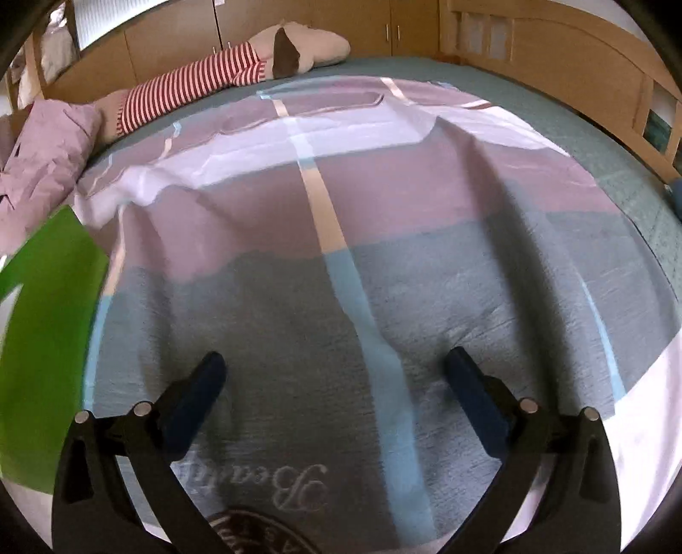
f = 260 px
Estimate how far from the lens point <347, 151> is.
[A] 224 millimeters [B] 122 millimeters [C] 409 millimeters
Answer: [A] 224 millimeters
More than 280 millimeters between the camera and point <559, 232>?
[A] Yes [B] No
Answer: [B] No
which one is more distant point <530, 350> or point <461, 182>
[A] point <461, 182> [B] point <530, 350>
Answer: [A] point <461, 182>
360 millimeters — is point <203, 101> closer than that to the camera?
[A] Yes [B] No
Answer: [B] No
